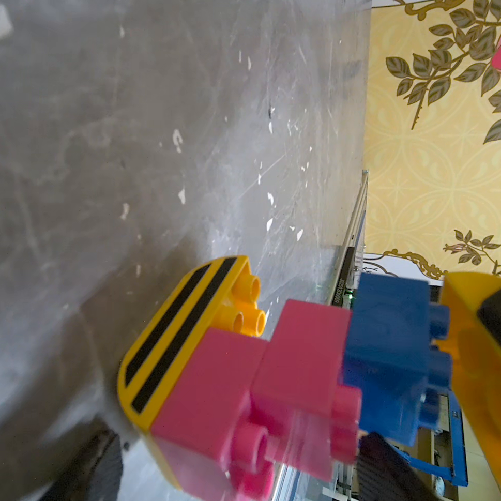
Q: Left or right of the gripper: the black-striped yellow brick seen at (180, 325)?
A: left
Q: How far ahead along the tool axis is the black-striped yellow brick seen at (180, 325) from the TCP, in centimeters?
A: 2.0 cm
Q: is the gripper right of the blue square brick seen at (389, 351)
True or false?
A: false
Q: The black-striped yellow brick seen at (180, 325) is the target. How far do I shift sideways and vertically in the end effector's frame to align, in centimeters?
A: left 1.5 cm, up 2.4 cm
